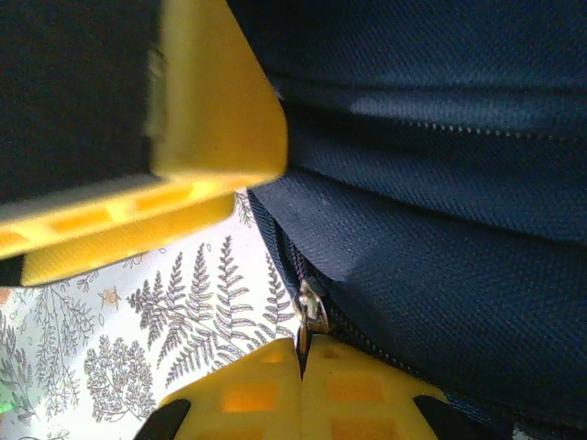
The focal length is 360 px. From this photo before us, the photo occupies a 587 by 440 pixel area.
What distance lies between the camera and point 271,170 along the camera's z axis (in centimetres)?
6.6

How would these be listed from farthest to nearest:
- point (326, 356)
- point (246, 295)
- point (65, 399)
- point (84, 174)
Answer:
point (65, 399)
point (246, 295)
point (326, 356)
point (84, 174)

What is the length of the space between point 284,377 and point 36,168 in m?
0.056

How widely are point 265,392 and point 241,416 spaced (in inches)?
0.44

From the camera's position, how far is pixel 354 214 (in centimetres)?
7.3

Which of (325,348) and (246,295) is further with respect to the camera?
(246,295)

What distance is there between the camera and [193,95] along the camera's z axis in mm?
45

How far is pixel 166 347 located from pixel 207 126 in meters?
0.193

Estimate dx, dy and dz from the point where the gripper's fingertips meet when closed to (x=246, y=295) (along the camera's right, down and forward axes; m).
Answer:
(-0.027, 0.004, 0.094)

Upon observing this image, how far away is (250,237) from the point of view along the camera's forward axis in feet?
0.636

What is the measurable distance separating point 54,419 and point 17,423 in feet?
0.154

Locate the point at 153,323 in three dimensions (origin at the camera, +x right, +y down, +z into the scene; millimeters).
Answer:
(-87, 63, 217)

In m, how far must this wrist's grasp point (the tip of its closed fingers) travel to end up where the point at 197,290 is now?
0.126

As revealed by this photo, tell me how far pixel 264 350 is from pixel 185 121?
5.8cm

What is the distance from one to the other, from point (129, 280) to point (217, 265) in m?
0.076

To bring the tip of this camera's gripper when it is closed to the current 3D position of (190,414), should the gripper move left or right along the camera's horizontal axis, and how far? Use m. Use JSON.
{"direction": "left", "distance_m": 0.019}

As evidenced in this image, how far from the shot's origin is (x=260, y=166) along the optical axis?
6.1 cm

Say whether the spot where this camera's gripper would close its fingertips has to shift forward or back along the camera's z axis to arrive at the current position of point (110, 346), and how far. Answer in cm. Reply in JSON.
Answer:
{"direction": "forward", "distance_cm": 13.8}

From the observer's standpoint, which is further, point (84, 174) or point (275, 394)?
point (275, 394)

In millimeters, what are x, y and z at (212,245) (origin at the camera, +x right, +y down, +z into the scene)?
(-48, 15, 206)

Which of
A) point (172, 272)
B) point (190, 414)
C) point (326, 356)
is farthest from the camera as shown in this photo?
point (172, 272)

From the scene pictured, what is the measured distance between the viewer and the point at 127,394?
21.5cm

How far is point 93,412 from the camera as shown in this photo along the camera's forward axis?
22.7 centimetres

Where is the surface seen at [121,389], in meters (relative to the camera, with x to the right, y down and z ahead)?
(-0.108, 0.104, 0.218)

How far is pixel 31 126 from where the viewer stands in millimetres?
35

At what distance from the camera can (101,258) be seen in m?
0.100
